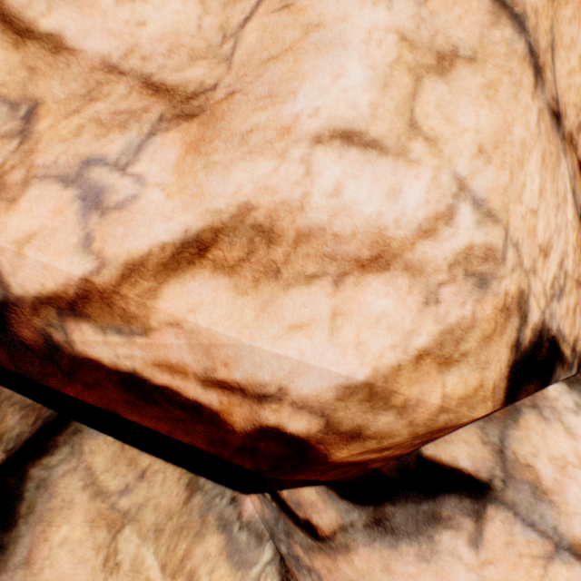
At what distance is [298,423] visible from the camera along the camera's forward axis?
7.13 ft

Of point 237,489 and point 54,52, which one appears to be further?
point 237,489

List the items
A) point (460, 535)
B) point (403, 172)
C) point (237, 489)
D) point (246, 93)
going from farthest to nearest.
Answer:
point (237, 489) > point (460, 535) > point (246, 93) > point (403, 172)

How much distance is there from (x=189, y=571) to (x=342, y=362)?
160 inches

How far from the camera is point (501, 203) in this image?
7.70ft

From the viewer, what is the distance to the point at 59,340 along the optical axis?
2219 millimetres

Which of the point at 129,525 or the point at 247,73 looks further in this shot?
the point at 129,525

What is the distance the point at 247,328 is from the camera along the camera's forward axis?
5.92 feet

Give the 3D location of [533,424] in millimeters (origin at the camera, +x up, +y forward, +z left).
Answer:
(-1524, 3307, -2764)

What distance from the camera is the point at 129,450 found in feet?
14.7

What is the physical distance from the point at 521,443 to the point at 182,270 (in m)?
4.01

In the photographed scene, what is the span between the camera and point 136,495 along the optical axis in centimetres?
414

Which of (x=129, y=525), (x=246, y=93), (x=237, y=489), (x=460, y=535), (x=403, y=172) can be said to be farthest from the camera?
(x=237, y=489)

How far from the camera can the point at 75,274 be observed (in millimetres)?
1916

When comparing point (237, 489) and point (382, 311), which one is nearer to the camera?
point (382, 311)

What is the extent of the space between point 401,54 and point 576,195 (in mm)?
2864

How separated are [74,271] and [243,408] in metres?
1.47

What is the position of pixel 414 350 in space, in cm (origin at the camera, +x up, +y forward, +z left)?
(-42, 204, -87)

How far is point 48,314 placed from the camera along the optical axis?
213 centimetres

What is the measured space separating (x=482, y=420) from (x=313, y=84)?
3.89 metres

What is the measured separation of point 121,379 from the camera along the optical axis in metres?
2.29

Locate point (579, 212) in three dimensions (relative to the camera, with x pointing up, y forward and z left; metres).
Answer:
(0.92, 3.46, -3.44)

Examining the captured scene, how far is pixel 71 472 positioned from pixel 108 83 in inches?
190
